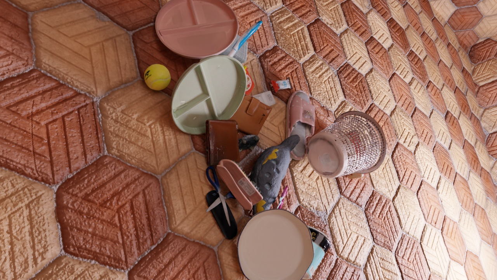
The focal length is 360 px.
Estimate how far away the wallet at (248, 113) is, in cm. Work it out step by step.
Endpoints: (259, 100), (241, 131)
Real size: about 10.5 cm
Size in the image = sqrt((259 - 241)^2 + (131 - 100)^2) = 36 px
Depth = focal length * real size / size in the image = 360 * 10.5 / 36 = 105.0 cm
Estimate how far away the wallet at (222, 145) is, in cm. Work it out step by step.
Endpoints: (216, 119), (216, 165)
Real size: about 12.4 cm
Size in the image = 165 - 119 = 46 px
Depth = focal length * real size / size in the image = 360 * 12.4 / 46 = 97.0 cm
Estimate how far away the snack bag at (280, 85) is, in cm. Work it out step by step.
Endpoints: (270, 87), (290, 82)
Real size: about 7.1 cm
Size in the image = sqrt((290 - 270)^2 + (87 - 82)^2) = 21 px
Depth = focal length * real size / size in the image = 360 * 7.1 / 21 = 121.7 cm
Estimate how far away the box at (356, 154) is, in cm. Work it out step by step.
Endpoints: (357, 127), (357, 174)
Real size: about 17.4 cm
Size in the image = 174 - 127 = 47 px
Depth = focal length * real size / size in the image = 360 * 17.4 / 47 = 133.3 cm
